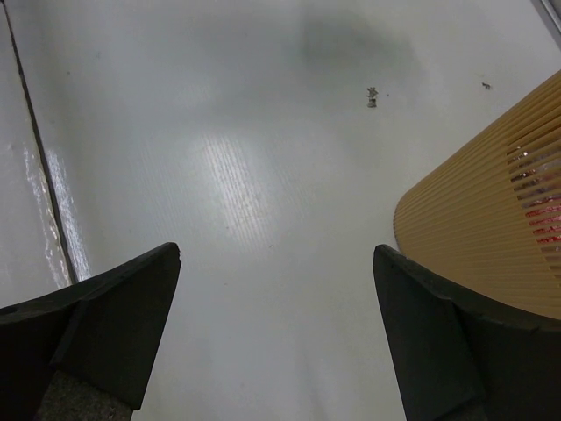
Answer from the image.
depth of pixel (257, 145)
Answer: I'd estimate 40.4 centimetres.
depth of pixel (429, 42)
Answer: I'd estimate 47.1 centimetres.
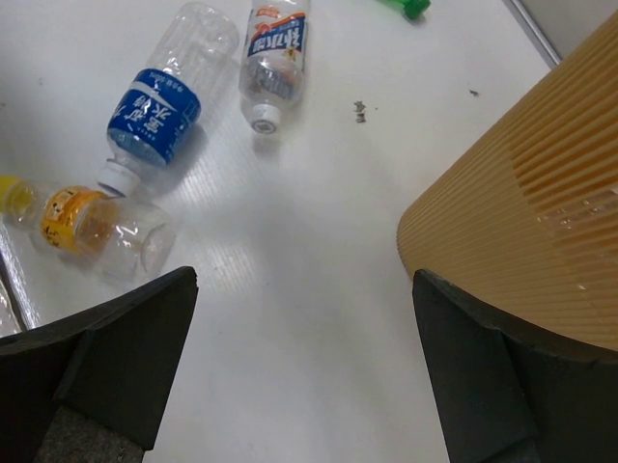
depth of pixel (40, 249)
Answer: I'd estimate 33.4 centimetres.
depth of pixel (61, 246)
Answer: I'd estimate 30.7 centimetres.
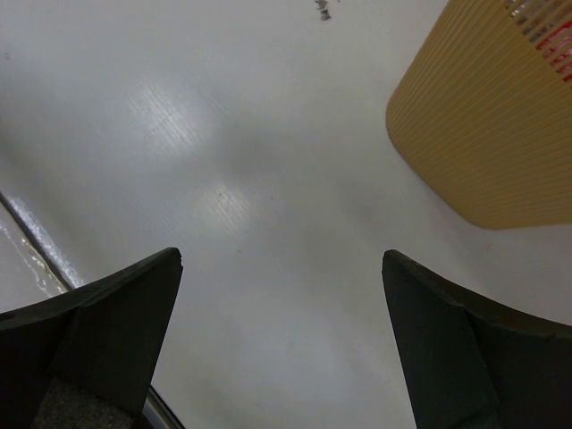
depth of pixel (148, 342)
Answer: I'd estimate 11.7 centimetres.
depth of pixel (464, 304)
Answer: I'd estimate 8.6 centimetres.
